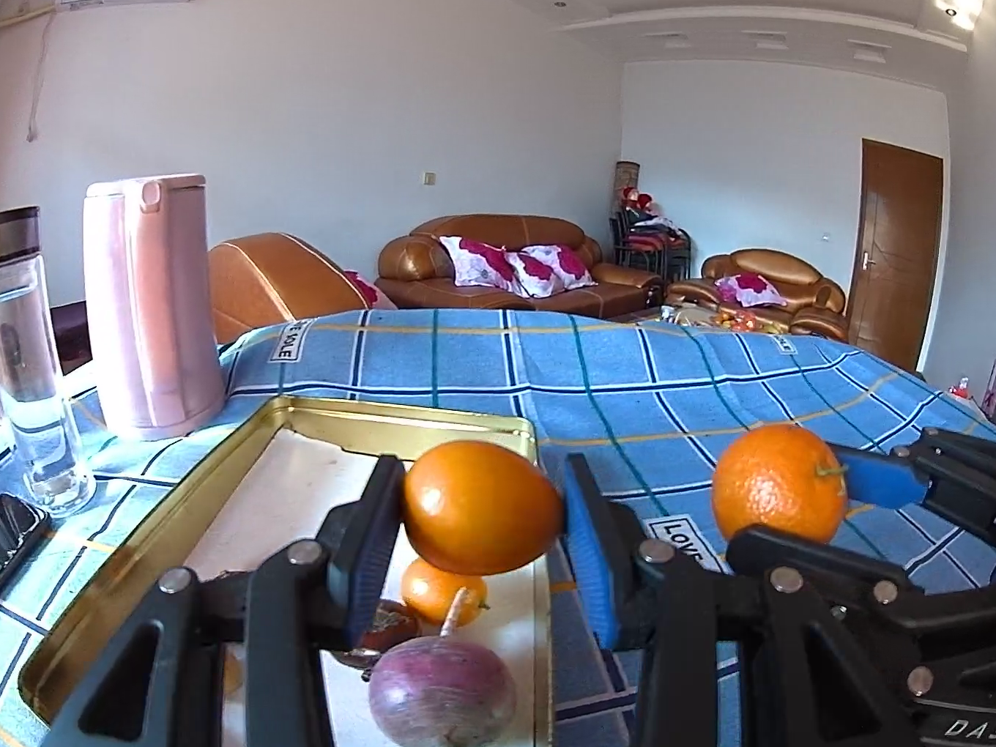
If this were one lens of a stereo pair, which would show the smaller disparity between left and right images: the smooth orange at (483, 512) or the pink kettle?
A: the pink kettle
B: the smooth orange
A
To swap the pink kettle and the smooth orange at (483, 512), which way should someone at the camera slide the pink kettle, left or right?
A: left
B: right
B
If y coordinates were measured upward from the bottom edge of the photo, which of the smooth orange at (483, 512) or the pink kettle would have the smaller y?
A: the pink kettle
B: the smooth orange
B
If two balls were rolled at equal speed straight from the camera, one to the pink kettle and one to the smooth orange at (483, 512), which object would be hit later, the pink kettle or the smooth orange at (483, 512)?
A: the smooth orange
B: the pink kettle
B
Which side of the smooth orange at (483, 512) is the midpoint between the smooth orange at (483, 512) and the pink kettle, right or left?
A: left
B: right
A
